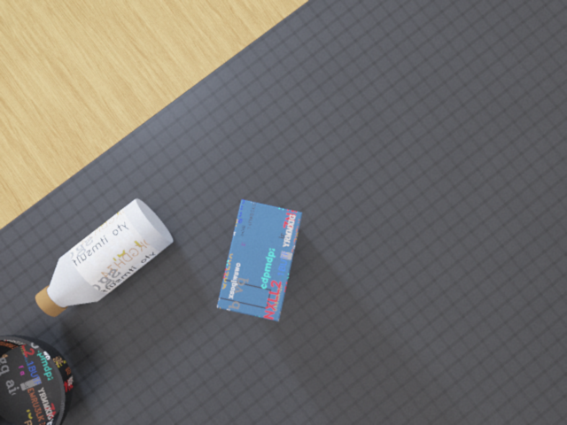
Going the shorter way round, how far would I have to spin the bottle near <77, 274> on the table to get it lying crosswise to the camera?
39°

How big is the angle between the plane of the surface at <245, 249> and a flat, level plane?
0°

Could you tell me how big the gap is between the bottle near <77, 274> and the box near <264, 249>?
8 cm

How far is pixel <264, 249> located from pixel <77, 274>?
22 cm

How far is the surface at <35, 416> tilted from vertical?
90°

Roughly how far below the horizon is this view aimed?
86°

